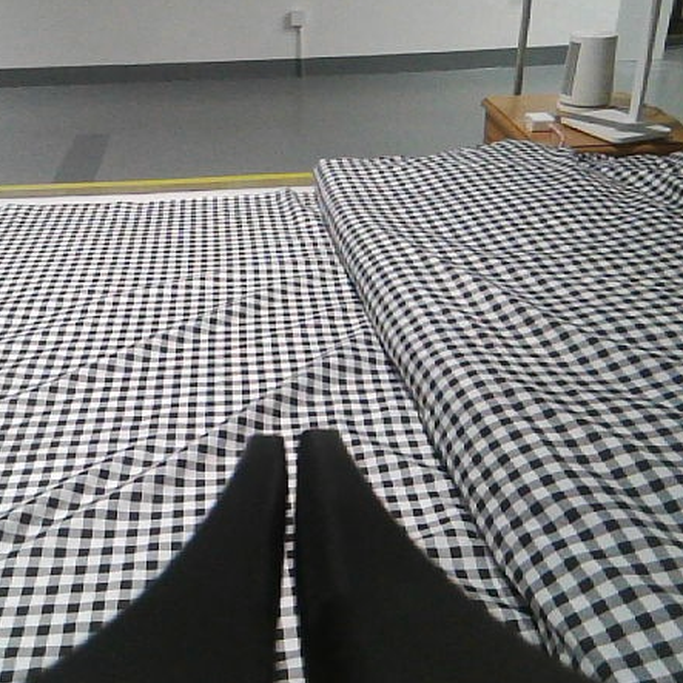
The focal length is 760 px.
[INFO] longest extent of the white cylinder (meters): 0.18
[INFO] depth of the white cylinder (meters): 1.90
